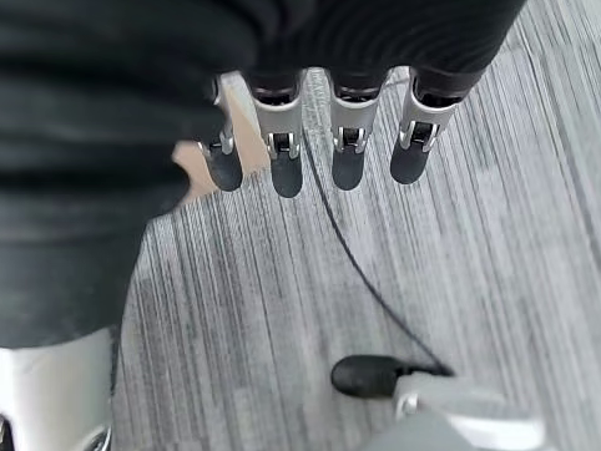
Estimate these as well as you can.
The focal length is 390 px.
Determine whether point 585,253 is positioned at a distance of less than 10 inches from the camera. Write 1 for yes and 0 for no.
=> 0
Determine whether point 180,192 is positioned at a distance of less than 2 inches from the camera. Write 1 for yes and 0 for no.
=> 0
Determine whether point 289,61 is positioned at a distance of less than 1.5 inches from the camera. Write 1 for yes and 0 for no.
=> 0
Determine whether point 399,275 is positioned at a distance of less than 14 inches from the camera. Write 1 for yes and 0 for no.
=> 0
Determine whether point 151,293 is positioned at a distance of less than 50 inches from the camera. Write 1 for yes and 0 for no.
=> 1
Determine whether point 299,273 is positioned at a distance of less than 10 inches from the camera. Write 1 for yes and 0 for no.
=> 0
